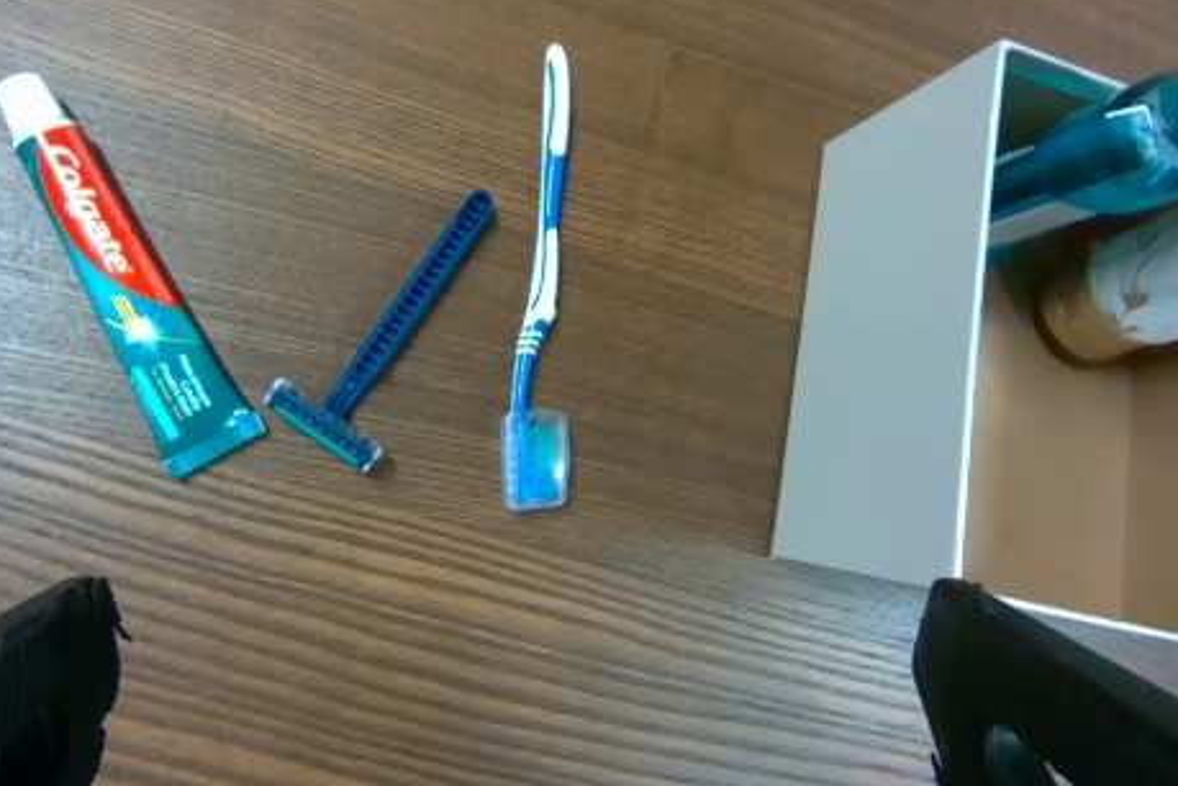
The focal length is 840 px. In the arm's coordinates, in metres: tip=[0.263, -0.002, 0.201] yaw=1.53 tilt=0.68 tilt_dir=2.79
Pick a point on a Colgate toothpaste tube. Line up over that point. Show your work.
Colgate toothpaste tube: at (127, 270)
Going straight down, the gripper lands at: (371, 523)
Offset right in the image ≈ -0.086 m
Offset up in the image ≈ 0.084 m
Image right, in the arm's axes = (cos(yaw), sin(yaw)) = (cos(1.53), sin(1.53)) = (0.041, 0.999)
Image up, in the arm's axes = (-sin(yaw), cos(yaw)) = (-0.999, 0.041)
Move = offset right · image right + offset up · image up = -0.086 · (0.041, 0.999) + 0.084 · (-0.999, 0.041) = (-0.087, -0.082) m
New position = tip + move = (0.263, -0.002) + (-0.087, -0.082) = (0.176, -0.084) m
Distance to move = √((-0.087)² + (-0.082)²) = 0.120 m
Lined up already (within 0.02 m)? 0.120 ≥ 0.02, so no
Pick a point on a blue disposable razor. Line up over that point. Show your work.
Blue disposable razor: at (386, 337)
Going straight down, the gripper lands at: (371, 523)
Offset right in the image ≈ 0.001 m
Offset up in the image ≈ 0.067 m
Image right, in the arm's axes = (cos(yaw), sin(yaw)) = (cos(1.53), sin(1.53)) = (0.041, 0.999)
Image up, in the arm's axes = (-sin(yaw), cos(yaw)) = (-0.999, 0.041)
Move = offset right · image right + offset up · image up = 0.001 · (0.041, 0.999) + 0.067 · (-0.999, 0.041) = (-0.067, 0.004) m
New position = tip + move = (0.263, -0.002) + (-0.067, 0.004) = (0.196, 0.002) m
Distance to move = √((-0.067)² + 0.004²) = 0.067 m
Lined up already (within 0.02 m)? 0.067 ≥ 0.02, so no
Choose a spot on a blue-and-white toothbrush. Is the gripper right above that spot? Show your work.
Blue-and-white toothbrush: at (540, 283)
Going straight down, the gripper lands at: (371, 523)
Offset right in the image ≈ 0.059 m
Offset up in the image ≈ 0.090 m
Image right, in the arm's axes = (cos(yaw), sin(yaw)) = (cos(1.53), sin(1.53)) = (0.041, 0.999)
Image up, in the arm's axes = (-sin(yaw), cos(yaw)) = (-0.999, 0.041)
Move = offset right · image right + offset up · image up = 0.059 · (0.041, 0.999) + 0.090 · (-0.999, 0.041) = (-0.087, 0.063) m
New position = tip + move = (0.263, -0.002) + (-0.087, 0.063) = (0.176, 0.061) m
Distance to move = √((-0.087)² + 0.063²) = 0.107 m
Lined up (within 0.02 m)? 0.107 ≥ 0.02, so no
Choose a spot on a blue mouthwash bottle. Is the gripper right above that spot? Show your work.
Blue mouthwash bottle: at (1151, 119)
Going straight down, the gripper lands at: (371, 523)
Offset right in the image ≈ 0.214 m
Offset up in the image ≈ 0.125 m
Image right, in the arm's axes = (cos(yaw), sin(yaw)) = (cos(1.53), sin(1.53)) = (0.041, 0.999)
Image up, in the arm's axes = (-sin(yaw), cos(yaw)) = (-0.999, 0.041)
Move = offset right · image right + offset up · image up = 0.214 · (0.041, 0.999) + 0.125 · (-0.999, 0.041) = (-0.116, 0.219) m
New position = tip + move = (0.263, -0.002) + (-0.116, 0.219) = (0.147, 0.217) m
Distance to move = √((-0.116)² + 0.219²) = 0.248 m
Lined up (within 0.02 m)? 0.248 ≥ 0.02, so no
